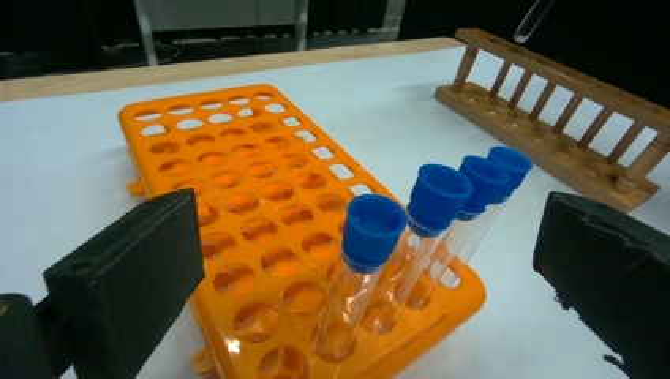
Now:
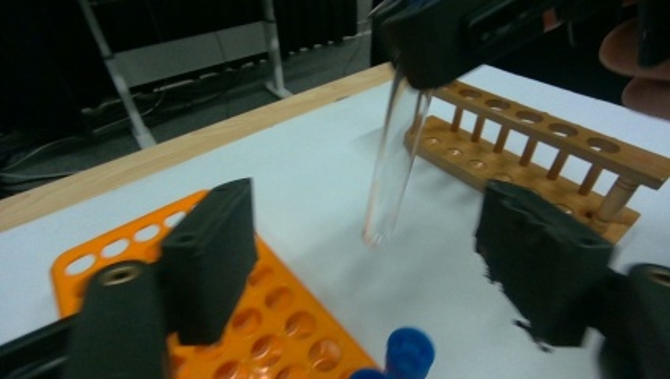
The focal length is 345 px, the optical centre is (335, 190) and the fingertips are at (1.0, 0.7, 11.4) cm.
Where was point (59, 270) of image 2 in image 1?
[127, 115]
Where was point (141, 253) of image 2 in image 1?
[207, 117]
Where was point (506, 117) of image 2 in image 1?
[555, 73]
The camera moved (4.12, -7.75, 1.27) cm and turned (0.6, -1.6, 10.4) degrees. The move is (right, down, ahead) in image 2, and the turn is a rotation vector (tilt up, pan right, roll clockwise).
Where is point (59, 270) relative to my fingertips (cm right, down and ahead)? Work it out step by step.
Match in image 1: (127, 115)
Lens distortion: small
Corrected for the turn = (127, 115) rotated by (-0.6, 1.6, -10.4) degrees = (131, 157)
Disparity in y = 157 - 270 = -113 px
Pixels from centre = 157 - 190 = -33 px
Depth = (focal length * move down - pixels from centre * move ahead) / disparity = (345 * (-7.75) - (-33) * 1.27) / (-113) = (-2673.75 - (-41.91)) / (-113) = -2631.84 / (-113) = 23.3 cm
Right of the camera ≈ -18.9 cm
Down from the camera ≈ 5.5 cm
Offset = (right, down, depth) - fingertips = (-18.9, 5.5, 23.3) - (1.0, 0.7, 11.4) = (-19.9, 4.8, 11.9) cm
Between the fingers? no
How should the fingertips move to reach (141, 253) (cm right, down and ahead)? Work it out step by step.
Match in image 1: (207, 117)
Lens distortion: small
Corrected for the turn = (207, 117) rotated by (-0.6, 1.6, -10.4) degrees = (207, 145)
Disparity in y = 145 - 253 = -108 px
Pixels from centre = 145 - 190 = -45 px
Depth = (focal length * move down - pixels from centre * move ahead) / disparity = (345 * (-7.75) - (-45) * 1.27) / (-108) = (-2673.75 - (-57.15)) / (-108) = -2616.6 / (-108) = 24.2 cm
Right of the camera = (x - centre x) * depth / focal length = (141 - 335) * 24.2 / 345 = -13.6 cm
Down from the camera = (y - centre y) * depth / focal length = (253 - 190) * 24.2 / 345 = 4.4 cm
Offset = (right, down, depth) - fingertips = (-13.6, 4.4, 24.2) - (1.0, 0.7, 11.4) = (-14.6, 3.7, 12.8) cm
Between the fingers? no
